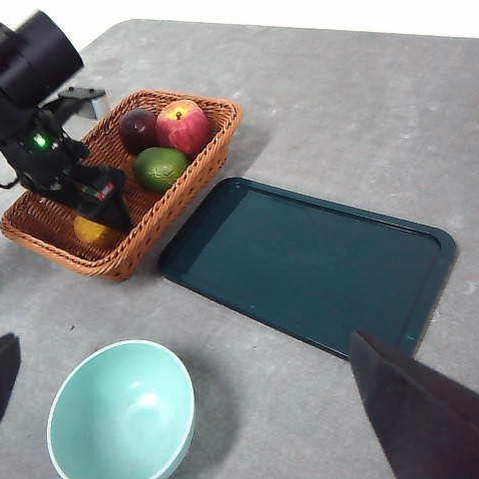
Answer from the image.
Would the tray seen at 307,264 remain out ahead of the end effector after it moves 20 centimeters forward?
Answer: yes
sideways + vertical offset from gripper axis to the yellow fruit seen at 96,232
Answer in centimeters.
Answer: left 10.0 centimeters and down 10.6 centimeters
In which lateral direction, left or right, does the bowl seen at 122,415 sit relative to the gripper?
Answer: left
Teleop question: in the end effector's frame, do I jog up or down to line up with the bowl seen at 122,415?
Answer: down
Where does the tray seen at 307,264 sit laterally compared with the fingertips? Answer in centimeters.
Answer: right 12.4 centimeters
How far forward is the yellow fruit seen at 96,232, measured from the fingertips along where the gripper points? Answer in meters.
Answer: roughly 0.374 meters
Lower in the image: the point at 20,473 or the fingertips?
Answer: the point at 20,473
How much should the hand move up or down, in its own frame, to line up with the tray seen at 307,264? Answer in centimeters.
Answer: down 11.7 centimeters
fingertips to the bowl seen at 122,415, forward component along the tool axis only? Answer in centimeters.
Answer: roughly 21.3 centimeters
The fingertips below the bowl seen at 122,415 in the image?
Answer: no
